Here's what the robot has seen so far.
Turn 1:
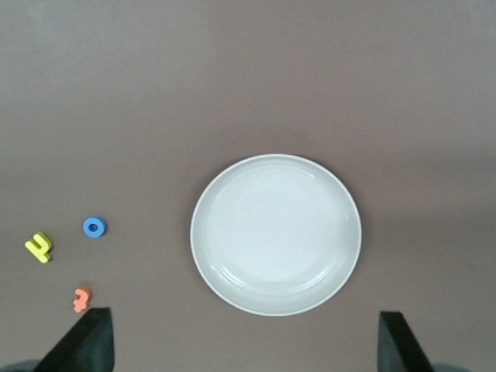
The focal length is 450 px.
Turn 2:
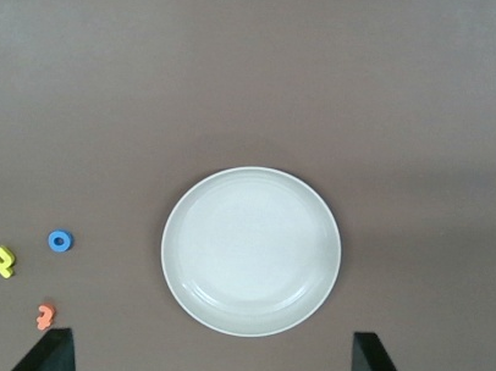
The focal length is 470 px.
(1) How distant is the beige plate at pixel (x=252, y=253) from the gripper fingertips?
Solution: 38.1 cm.
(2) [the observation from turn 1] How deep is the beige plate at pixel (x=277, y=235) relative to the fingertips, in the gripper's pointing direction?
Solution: 37.3 cm.
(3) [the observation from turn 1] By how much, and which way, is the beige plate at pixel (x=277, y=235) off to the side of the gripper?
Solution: 1.2 cm to the right.
